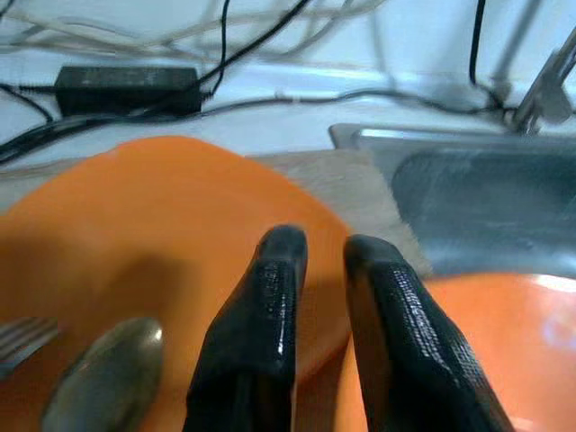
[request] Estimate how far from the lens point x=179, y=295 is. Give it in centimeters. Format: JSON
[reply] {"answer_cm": 21}
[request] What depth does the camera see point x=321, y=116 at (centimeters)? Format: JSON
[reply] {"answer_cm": 42}
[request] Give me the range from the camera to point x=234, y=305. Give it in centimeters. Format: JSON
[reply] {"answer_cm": 7}
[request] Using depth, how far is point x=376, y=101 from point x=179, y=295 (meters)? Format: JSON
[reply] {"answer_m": 0.36}
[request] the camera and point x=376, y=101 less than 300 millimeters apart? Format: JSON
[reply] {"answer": false}
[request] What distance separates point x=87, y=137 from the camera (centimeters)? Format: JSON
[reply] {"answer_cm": 33}
